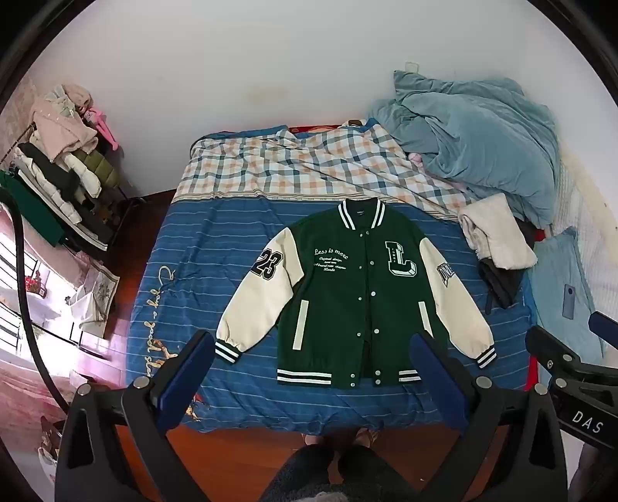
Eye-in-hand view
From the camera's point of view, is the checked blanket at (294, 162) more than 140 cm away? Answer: No.
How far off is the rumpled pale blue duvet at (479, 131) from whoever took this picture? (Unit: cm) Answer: 61.9 cm.
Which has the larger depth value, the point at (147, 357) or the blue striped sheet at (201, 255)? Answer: The blue striped sheet at (201, 255).
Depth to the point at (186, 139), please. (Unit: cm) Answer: 124.0 cm.
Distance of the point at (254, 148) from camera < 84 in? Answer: Yes.
